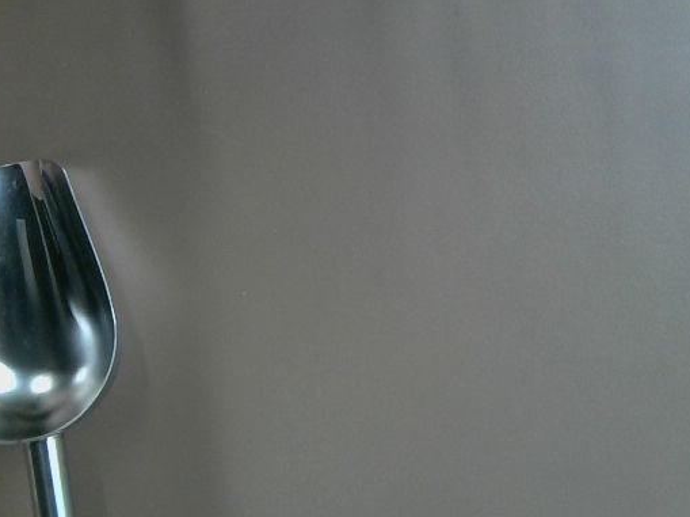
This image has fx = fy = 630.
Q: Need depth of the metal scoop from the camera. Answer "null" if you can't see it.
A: approximately 32.4 centimetres
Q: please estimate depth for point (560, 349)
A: approximately 36.5 centimetres
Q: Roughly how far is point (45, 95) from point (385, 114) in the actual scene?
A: approximately 19.0 centimetres
